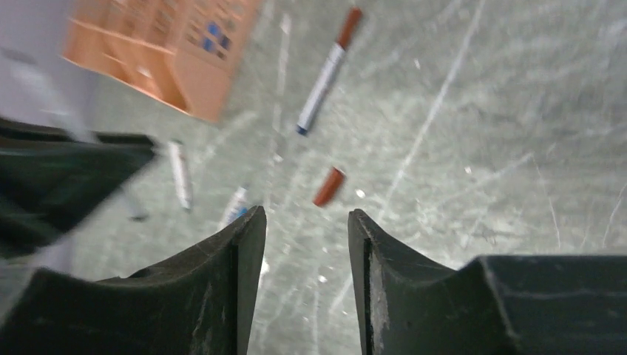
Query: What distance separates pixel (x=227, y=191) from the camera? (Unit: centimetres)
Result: 41.1 centimetres
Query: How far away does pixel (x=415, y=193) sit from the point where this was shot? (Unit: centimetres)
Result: 28.2 centimetres
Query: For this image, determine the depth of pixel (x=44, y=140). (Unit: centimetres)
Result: 19.6 centimetres
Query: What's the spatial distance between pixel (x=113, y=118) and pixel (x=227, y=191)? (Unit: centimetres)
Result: 35.5 centimetres
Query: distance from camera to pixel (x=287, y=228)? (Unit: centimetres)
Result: 35.3 centimetres
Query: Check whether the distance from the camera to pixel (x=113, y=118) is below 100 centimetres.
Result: yes
